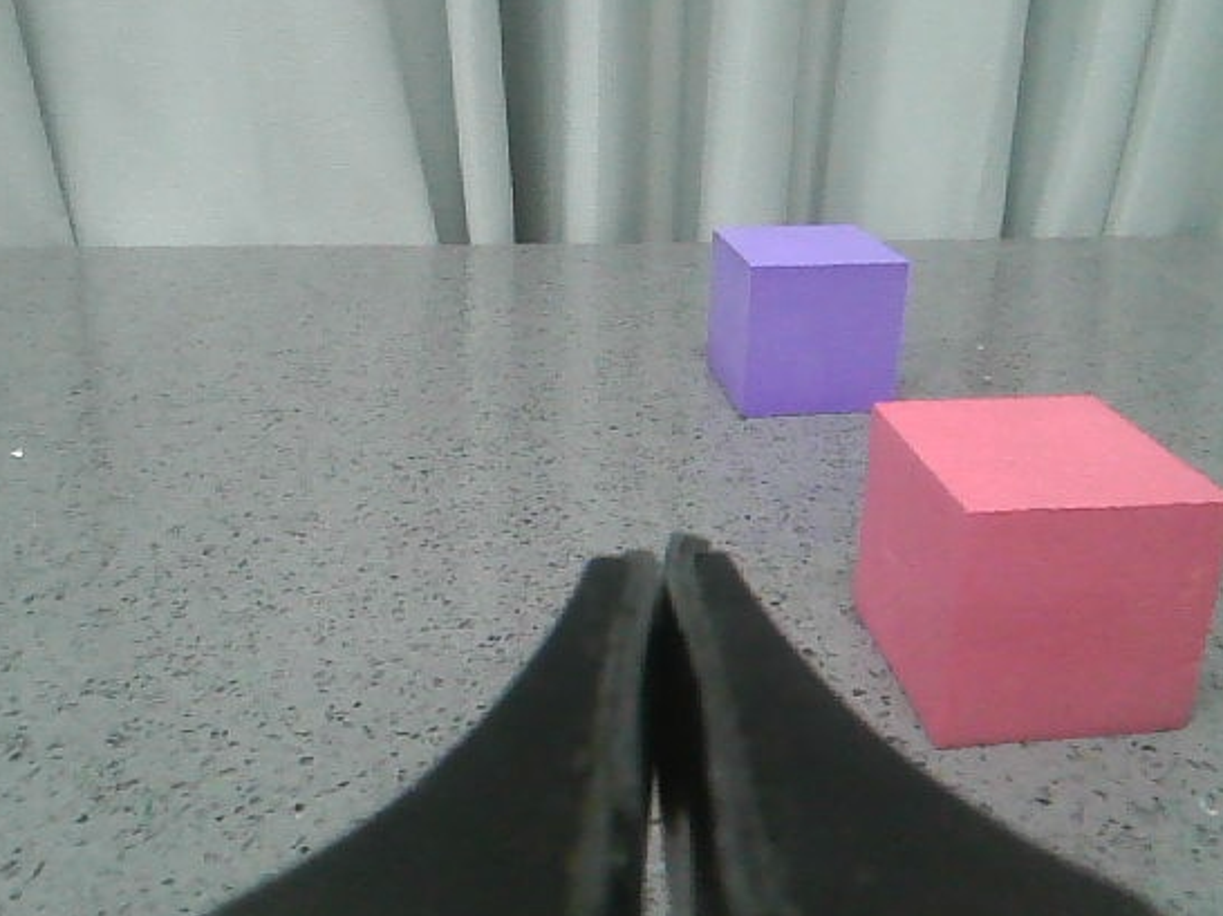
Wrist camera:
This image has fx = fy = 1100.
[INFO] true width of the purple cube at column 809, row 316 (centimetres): 8.0
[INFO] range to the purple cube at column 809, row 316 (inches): 15.8
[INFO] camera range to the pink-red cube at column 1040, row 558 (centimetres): 22.9
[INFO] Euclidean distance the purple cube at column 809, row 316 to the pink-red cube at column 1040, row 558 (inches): 7.3
